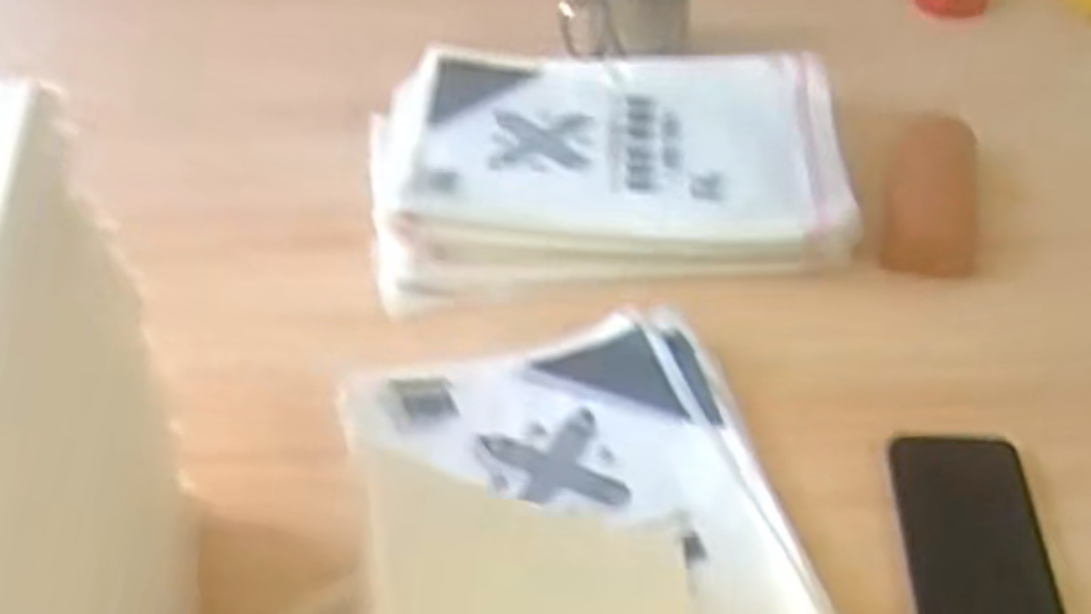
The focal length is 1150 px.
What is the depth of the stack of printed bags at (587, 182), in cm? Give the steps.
Opposite edges: (371, 188), (838, 132)
Actual size ~ 35.3 cm
Size in the image = sqrt((838 - 371)**2 + (188 - 132)**2) = 470 px
Depth = focal length * actual size / size in the image = 1150 * 35.3 / 470 = 86.4 cm
